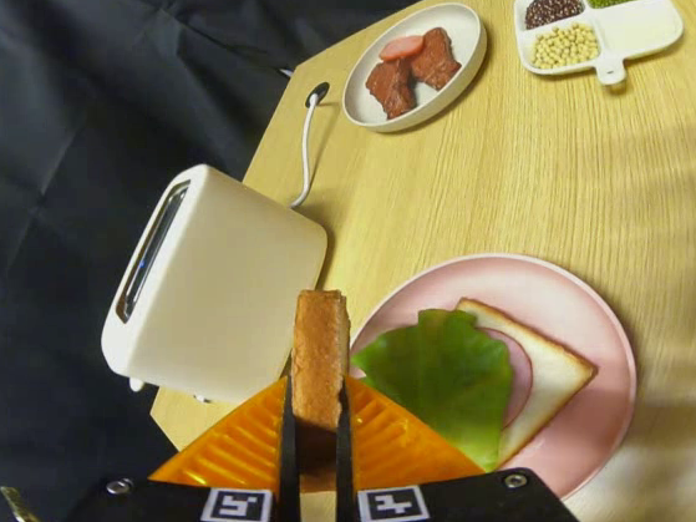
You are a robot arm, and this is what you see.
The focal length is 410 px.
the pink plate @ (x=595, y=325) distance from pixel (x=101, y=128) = 1008 millimeters
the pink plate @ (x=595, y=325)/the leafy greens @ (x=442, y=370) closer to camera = the pink plate
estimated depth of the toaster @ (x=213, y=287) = 320 millimeters
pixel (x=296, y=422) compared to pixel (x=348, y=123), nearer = pixel (x=296, y=422)
